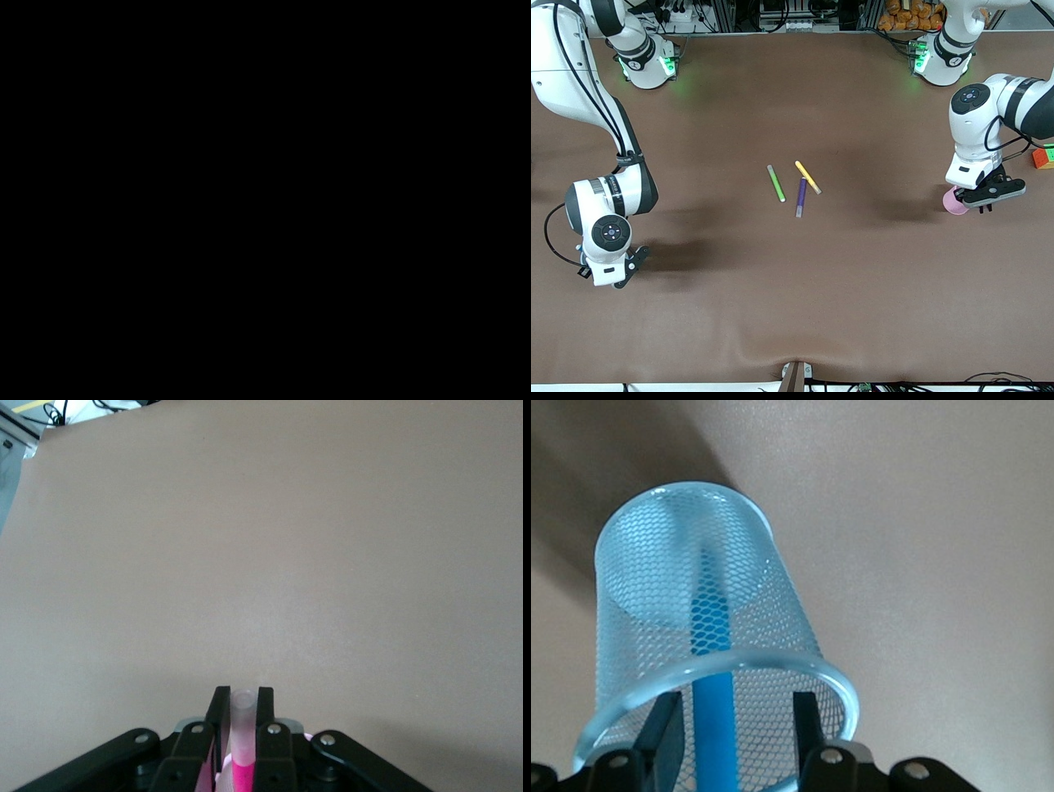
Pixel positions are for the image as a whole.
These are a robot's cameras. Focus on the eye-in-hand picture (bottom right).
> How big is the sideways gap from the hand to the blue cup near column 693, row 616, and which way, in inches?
0.4 inches left.
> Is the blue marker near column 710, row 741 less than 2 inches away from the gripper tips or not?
Yes.
